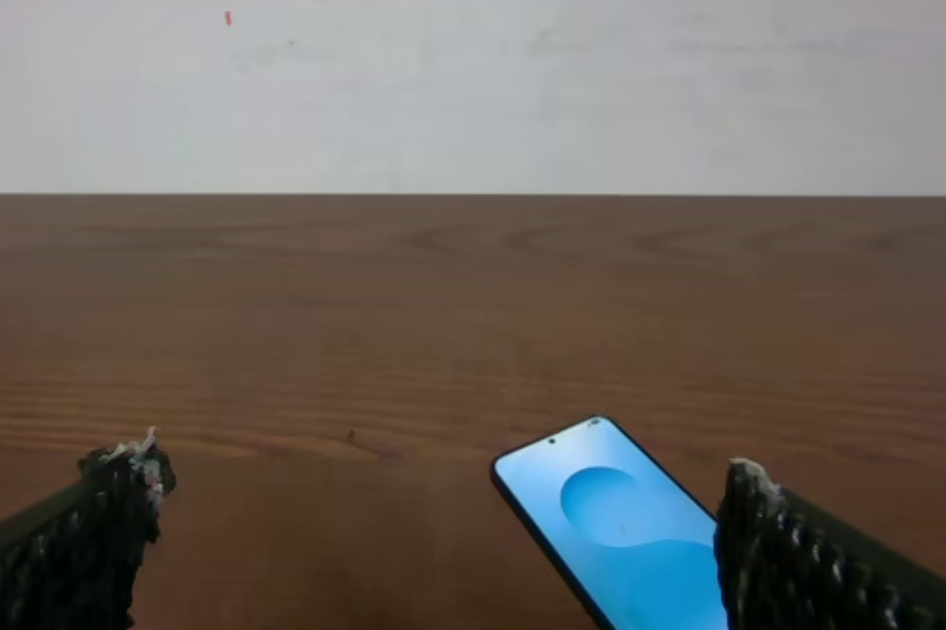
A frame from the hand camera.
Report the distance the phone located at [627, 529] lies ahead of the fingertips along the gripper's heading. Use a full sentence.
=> Projected onto the approach axis, the distance from the fingertips to the phone located at [627, 529] comes to 12.8 cm.
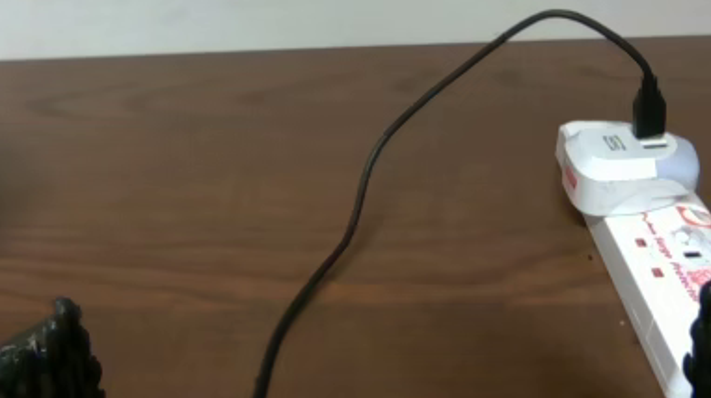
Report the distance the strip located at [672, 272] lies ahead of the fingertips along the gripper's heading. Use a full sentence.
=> Projected onto the approach axis, the distance from the fingertips to the strip located at [672, 272] comes to 16.8 cm.
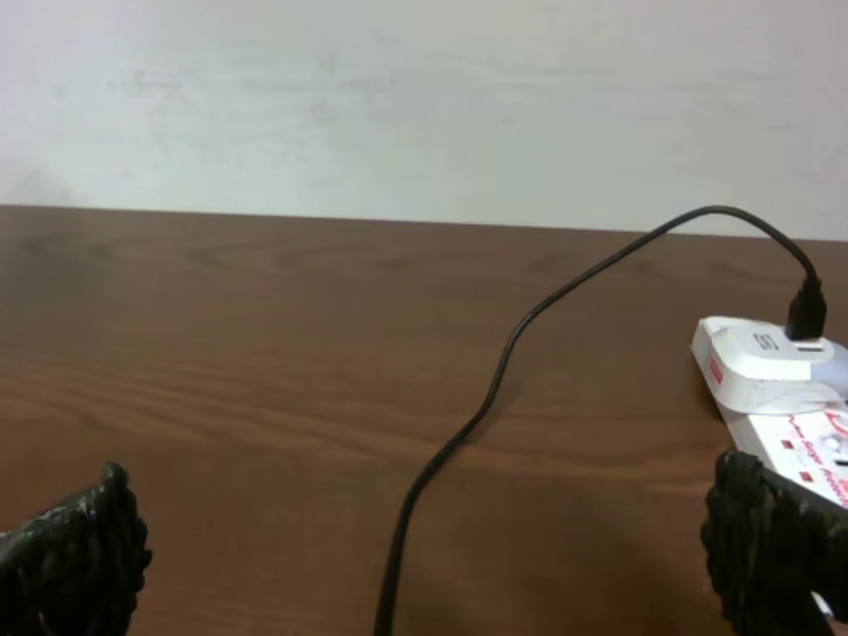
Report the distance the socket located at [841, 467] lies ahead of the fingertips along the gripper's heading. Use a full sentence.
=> Projected onto the approach axis, the distance from the fingertips to the socket located at [841, 467] comes to 15.4 cm.
